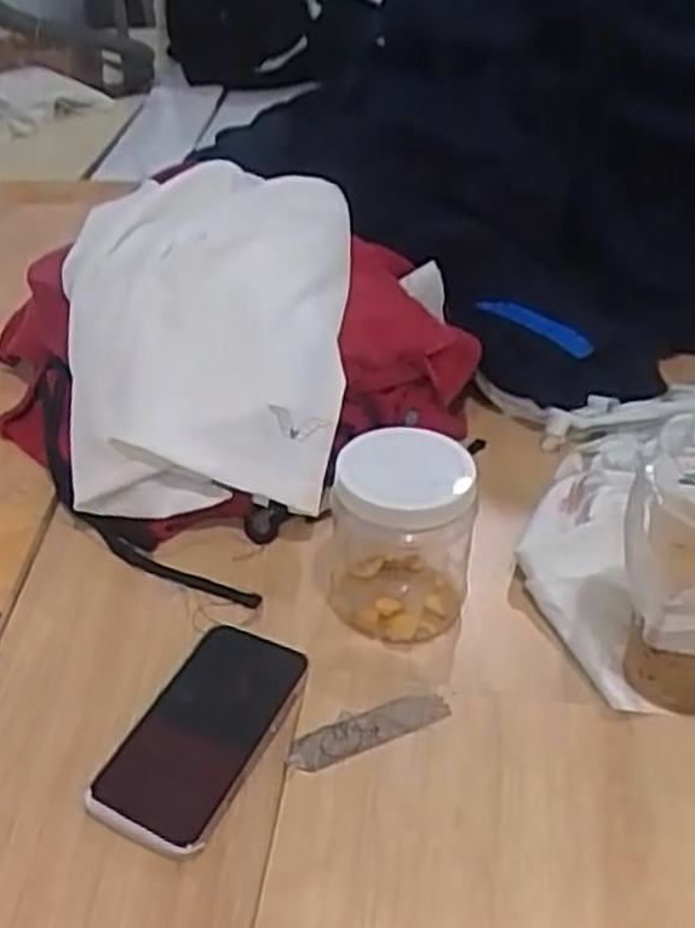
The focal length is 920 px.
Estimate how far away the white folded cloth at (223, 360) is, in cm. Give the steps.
Opposite edges: (202, 162), (200, 510)
Actual size parallel to the image plane ≈ 30.3 cm
Size in pixels = √((202 − 200)² + (510 − 162)²) = 348 px
Distance from the camera = focal length × actual size / size in pixels = 920 × 30.3 / 348 = 80.1 cm
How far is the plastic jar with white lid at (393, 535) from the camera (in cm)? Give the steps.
Opposite edges: (403, 427), (403, 643)
Actual size parallel to the image plane ≈ 15.4 cm
Size in pixels = 643 − 427 = 216 px
Distance from the camera = focal length × actual size / size in pixels = 920 × 15.4 / 216 = 65.6 cm
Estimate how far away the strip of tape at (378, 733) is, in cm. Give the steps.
Opposite edges: (287, 762), (443, 698)
Actual size parallel to the image plane ≈ 9.8 cm
Size in pixels = √((443 − 287)² + (762 − 698)²) = 169 px
Distance from the camera = focal length × actual size / size in pixels = 920 × 9.8 / 169 = 53.3 cm
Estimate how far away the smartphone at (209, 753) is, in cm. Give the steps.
Opposite edges: (263, 638), (132, 839)
Actual size parallel to the image plane ≈ 15.3 cm
Size in pixels = √((263 − 132)² + (839 − 638)²) = 240 px
Distance from the camera = focal length × actual size / size in pixels = 920 × 15.3 / 240 = 58.6 cm
